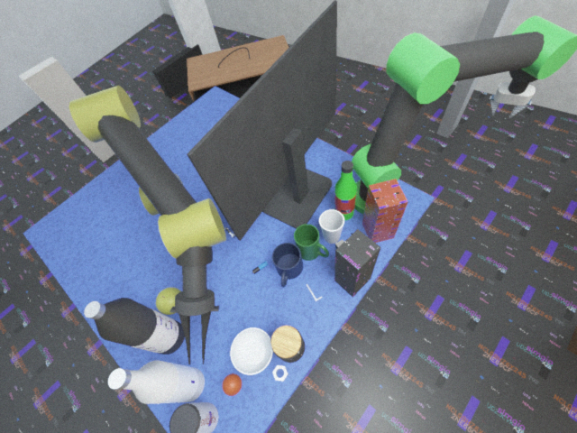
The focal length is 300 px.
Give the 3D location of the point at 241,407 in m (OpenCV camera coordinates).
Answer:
(-0.113, 0.456, 0.717)

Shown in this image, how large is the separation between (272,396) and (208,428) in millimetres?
154

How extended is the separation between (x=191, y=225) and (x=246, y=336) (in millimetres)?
374

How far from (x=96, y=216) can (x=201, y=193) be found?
38.8cm

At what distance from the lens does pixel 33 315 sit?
1.841 meters

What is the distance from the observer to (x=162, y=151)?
1201mm

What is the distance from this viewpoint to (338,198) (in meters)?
0.851

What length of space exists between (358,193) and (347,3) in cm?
218.7

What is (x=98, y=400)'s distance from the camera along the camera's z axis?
1550mm

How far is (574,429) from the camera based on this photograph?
1.265m

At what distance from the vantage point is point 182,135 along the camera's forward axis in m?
1.233

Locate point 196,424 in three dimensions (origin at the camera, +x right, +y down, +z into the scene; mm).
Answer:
(-185, 419, 605)

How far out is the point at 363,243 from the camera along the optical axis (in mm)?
666

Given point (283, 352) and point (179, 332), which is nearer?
point (283, 352)

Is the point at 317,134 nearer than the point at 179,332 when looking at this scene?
No

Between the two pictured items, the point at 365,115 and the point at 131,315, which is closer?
the point at 131,315

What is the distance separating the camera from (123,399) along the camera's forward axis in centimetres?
154.0
